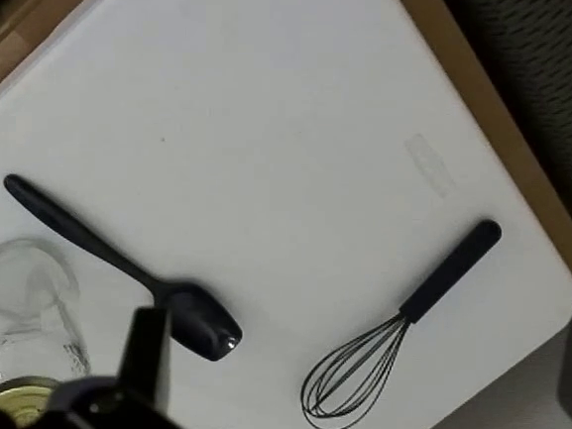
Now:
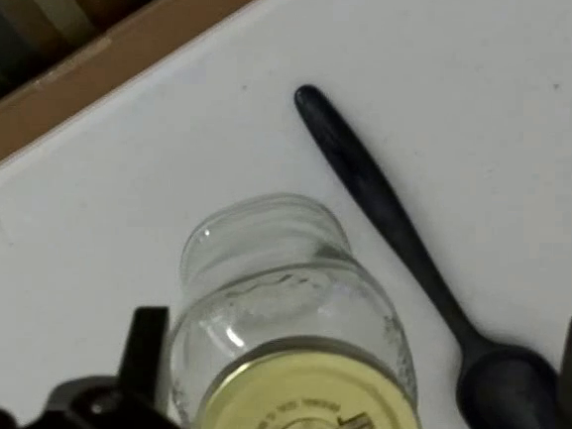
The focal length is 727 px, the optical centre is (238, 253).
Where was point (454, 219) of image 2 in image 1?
[127, 224]
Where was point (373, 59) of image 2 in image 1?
[47, 150]
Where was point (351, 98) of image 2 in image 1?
[41, 174]
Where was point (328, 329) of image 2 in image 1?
[28, 365]
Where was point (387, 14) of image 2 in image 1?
[47, 124]
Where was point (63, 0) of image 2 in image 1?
out of view
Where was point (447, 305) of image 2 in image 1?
[136, 271]
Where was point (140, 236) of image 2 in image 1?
out of view
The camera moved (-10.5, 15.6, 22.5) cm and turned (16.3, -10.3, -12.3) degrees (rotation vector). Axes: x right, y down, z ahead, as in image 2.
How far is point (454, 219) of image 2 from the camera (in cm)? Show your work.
Same point in image 1: (127, 224)
Lens distortion: small
With the camera's turn undone = (127, 224) rotated by (-16.3, 10.3, 12.3) degrees = (244, 423)
Shift in x = 244 − 454 = -210 px
Pixels from centre = 244 − 238 = 6 px
Depth = (focal length × move right − pixels from centre × move ahead) / shift = (727 × (-10.5) − 6 × 22.5) / (-210) = (-7633.5 − 135) / (-210) = -7768.5 / (-210) = 37.0 cm
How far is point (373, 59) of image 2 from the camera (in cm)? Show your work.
Same point in image 1: (47, 150)
Lens distortion: small
With the camera's turn undone = (47, 150) rotated by (-16.3, 10.3, 12.3) degrees = (186, 334)
Shift in y = 334 − 59 = 275 px
Pixels from centre = 334 − 253 = 81 px
Depth = (focal length × move down − pixels from centre × move ahead) / shift = (727 × 15.6 − 81 × 22.5) / 275 = (11341.2 − 1822.5) / 275 = 9518.7 / 275 = 34.6 cm
